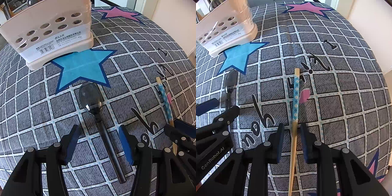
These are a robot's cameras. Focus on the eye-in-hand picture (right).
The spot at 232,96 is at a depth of 13.8 cm.
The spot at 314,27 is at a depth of 18.4 cm.
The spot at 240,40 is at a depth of 16.0 cm.
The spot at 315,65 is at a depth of 14.8 cm.
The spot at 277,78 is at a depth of 14.4 cm.
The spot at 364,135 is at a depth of 11.7 cm.
